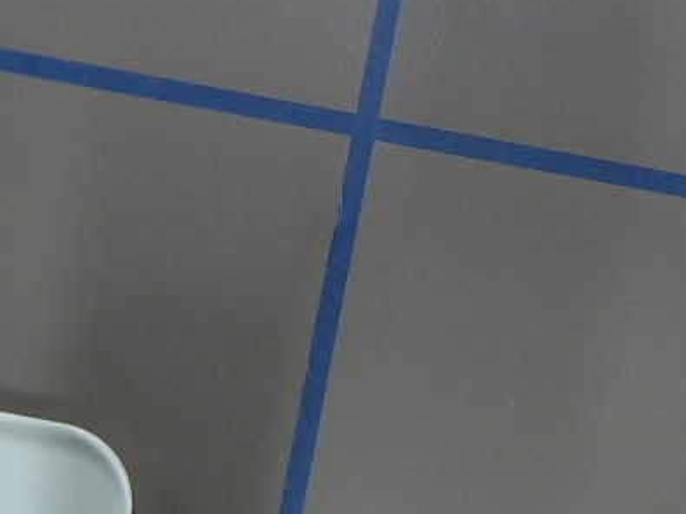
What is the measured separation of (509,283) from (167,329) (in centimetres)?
15.0

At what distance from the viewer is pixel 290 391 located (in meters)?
0.35

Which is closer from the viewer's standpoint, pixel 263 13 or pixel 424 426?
pixel 424 426

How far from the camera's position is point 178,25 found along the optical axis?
1.206 ft

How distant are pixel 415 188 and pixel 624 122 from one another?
9.8cm

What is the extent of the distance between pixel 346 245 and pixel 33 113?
148mm

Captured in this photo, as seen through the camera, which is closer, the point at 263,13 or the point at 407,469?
the point at 407,469

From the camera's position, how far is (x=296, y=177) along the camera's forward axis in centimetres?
35.8

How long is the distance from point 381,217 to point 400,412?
0.281 ft

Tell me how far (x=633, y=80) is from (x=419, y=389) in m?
0.17

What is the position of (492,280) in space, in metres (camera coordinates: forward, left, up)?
(0.349, -0.066, -0.010)

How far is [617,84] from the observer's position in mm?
354

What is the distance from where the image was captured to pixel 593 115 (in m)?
0.35

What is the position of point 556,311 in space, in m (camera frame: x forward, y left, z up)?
(0.346, -0.094, -0.024)

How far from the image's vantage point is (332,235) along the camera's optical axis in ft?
1.16

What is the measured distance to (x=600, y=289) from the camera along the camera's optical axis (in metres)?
0.35

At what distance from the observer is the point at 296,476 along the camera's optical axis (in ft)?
1.13

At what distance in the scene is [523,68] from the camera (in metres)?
0.36

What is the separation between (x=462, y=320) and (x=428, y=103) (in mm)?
98

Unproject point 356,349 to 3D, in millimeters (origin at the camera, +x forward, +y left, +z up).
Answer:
(349, -6, -41)
